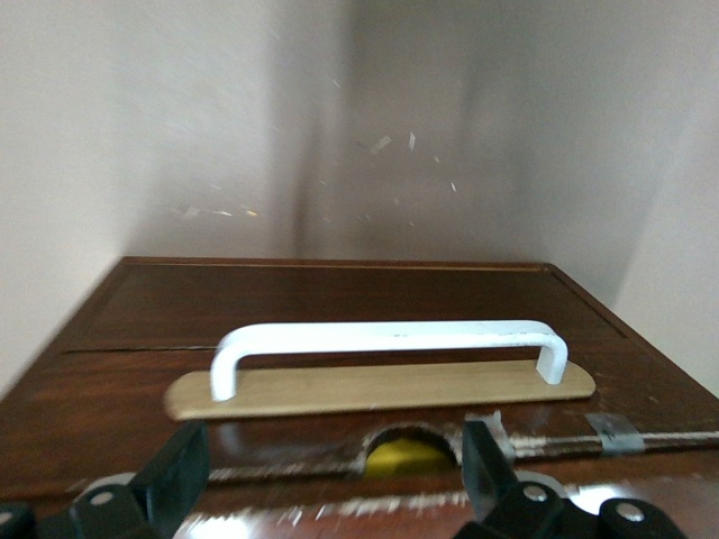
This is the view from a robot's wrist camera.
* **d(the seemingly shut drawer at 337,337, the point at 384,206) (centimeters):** 16.2
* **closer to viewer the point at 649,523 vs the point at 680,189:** point at 649,523
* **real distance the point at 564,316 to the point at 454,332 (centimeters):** 13.0
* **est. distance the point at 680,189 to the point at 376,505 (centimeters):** 36.0
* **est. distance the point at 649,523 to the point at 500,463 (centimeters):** 3.7
